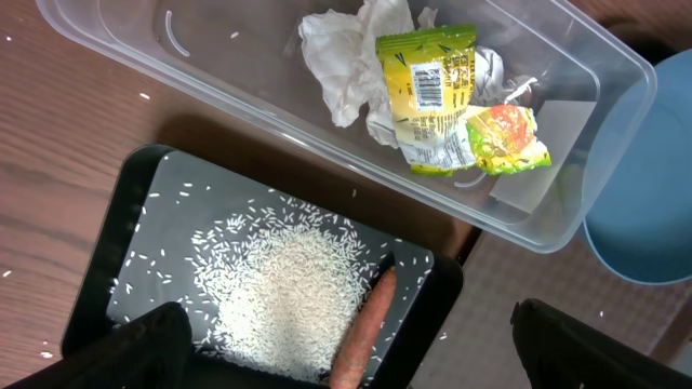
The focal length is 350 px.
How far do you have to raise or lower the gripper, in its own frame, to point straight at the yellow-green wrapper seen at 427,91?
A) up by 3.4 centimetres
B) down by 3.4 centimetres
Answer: A)
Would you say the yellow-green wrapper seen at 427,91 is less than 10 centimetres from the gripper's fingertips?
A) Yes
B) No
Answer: B)
